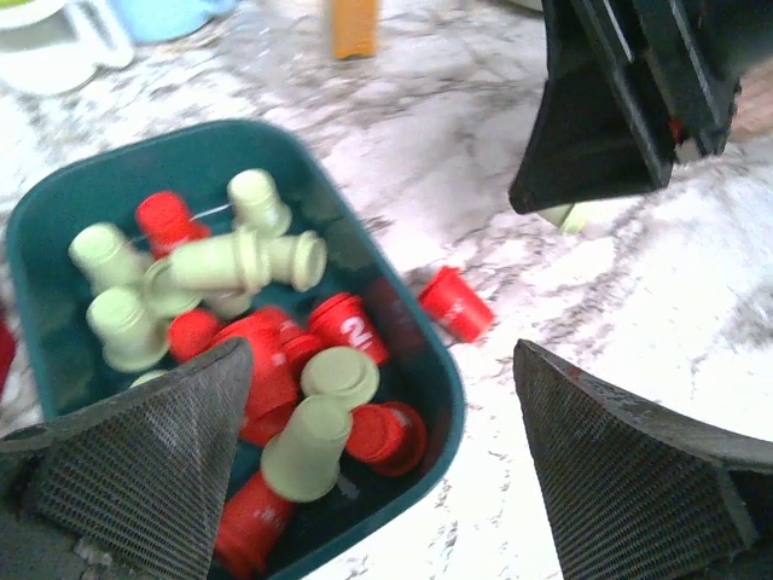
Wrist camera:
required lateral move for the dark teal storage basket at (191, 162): Left
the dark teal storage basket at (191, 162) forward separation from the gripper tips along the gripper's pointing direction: 7 inches
